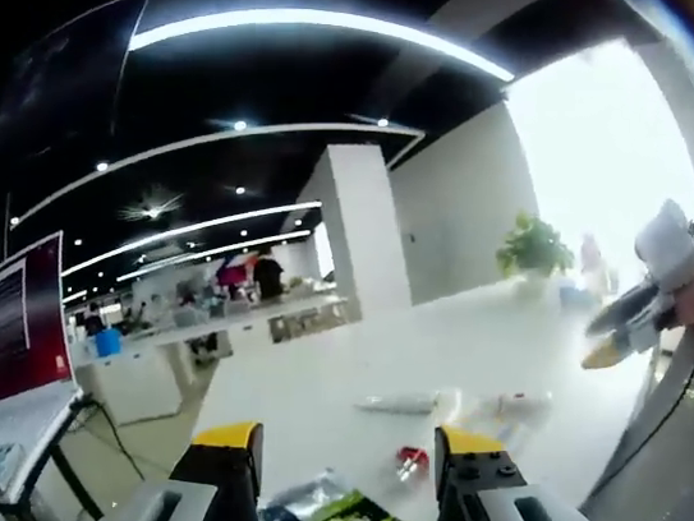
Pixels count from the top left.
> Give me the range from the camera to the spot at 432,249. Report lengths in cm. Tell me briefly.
The camera is separated from the spot at 432,249 by 337.9 centimetres.
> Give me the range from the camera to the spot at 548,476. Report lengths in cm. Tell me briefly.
The camera is separated from the spot at 548,476 by 15.7 centimetres.
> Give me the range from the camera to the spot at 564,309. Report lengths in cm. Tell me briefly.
The camera is separated from the spot at 564,309 by 68.9 centimetres.
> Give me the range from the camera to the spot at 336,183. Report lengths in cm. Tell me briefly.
The camera is separated from the spot at 336,183 by 295.7 centimetres.
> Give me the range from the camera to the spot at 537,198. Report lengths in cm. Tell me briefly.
The camera is separated from the spot at 537,198 by 192.6 centimetres.
